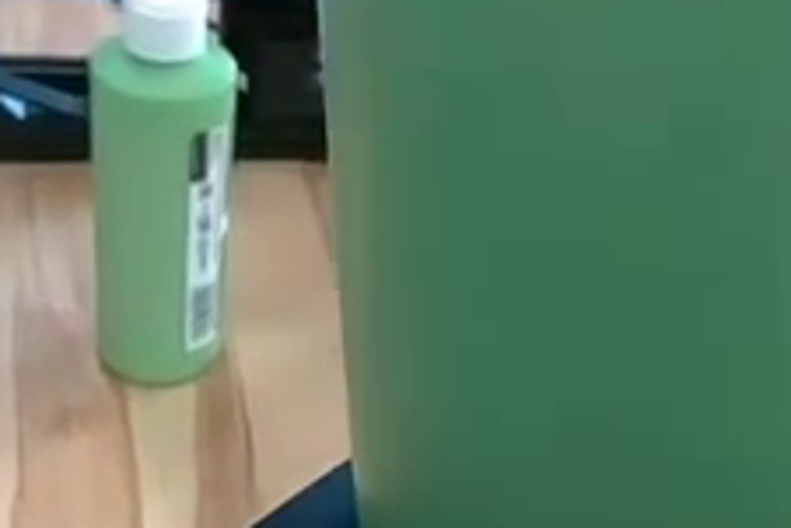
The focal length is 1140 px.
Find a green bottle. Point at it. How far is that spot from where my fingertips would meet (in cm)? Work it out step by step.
Where the fingertips would meet: at (660, 485), depth ≈ 10.9 cm
Green bottle: at (162, 71), depth ≈ 38.8 cm
Ahead = object depth - fingertip depth = 38.8 - 10.9 = 27.9 cm
Right of the fingertips ≈ -14.2 cm
Down from the fingertips ≈ -9.4 cm
Distance = sqrt(ahead^2 + right^2 + down^2) = sqrt(27.9^2 + (-14.2)^2 + (-9.4)^2) = 32.7 cm
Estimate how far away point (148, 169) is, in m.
0.40
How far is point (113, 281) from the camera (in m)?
0.43
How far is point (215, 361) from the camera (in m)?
0.48
